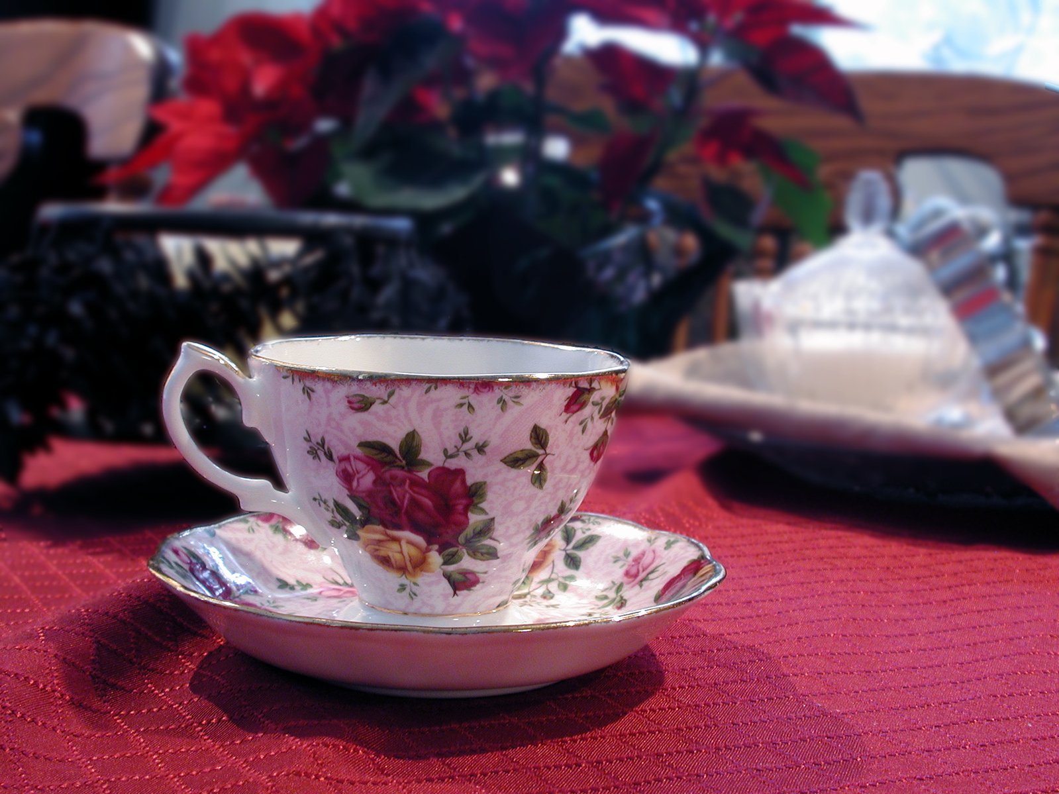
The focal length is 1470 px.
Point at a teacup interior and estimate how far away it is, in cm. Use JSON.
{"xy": [438, 355], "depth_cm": 40.1}
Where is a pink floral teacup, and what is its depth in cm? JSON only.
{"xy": [420, 452], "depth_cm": 33.9}
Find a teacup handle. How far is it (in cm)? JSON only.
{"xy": [192, 450], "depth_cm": 37.6}
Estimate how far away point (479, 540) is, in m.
0.354
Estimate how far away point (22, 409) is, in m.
0.468
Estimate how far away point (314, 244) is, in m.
0.490
